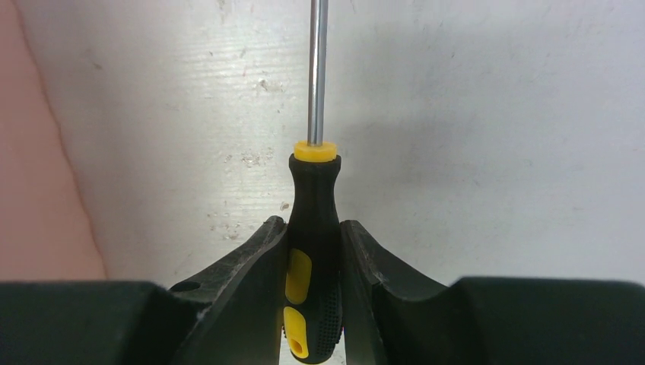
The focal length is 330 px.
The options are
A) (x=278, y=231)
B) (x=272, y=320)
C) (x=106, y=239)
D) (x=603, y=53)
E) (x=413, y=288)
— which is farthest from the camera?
(x=106, y=239)

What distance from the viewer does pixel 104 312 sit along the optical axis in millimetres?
31

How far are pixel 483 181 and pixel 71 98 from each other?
24.6 centimetres

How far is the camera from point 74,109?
188mm

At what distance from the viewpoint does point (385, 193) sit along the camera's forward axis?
20.2cm

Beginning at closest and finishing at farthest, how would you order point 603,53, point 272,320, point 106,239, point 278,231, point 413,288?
point 413,288, point 272,320, point 278,231, point 603,53, point 106,239

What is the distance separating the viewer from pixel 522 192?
0.201m

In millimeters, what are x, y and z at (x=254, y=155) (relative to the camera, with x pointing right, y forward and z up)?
(-39, 196, 16)

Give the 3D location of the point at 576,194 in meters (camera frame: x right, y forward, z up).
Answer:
(0.158, 0.201, -0.008)

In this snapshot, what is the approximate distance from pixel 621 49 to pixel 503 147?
2.97 inches

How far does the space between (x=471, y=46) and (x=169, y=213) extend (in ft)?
0.661

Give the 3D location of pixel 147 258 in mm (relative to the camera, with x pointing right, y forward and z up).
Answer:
(-116, 220, -52)

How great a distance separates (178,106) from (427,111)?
0.141 meters

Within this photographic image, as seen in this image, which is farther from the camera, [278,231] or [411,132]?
[411,132]

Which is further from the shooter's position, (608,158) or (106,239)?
(106,239)

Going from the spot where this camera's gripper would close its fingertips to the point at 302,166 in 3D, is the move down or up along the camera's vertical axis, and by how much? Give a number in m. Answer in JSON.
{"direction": "up", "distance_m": 0.024}

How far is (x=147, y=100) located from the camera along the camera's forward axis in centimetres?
18.6

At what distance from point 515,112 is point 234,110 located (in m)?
0.159

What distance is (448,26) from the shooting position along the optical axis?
172 millimetres

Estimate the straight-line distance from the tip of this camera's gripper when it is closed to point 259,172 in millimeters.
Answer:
64

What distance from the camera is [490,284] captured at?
0.033 m

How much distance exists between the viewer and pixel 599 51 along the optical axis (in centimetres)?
17.4

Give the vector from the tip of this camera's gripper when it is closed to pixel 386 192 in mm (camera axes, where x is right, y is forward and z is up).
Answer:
(43, 53, 12)

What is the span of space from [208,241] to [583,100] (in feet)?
0.780

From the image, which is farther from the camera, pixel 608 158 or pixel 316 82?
pixel 608 158

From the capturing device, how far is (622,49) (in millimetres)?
174

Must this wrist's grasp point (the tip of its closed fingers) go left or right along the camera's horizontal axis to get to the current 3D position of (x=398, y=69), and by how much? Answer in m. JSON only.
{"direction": "right", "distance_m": 0.045}
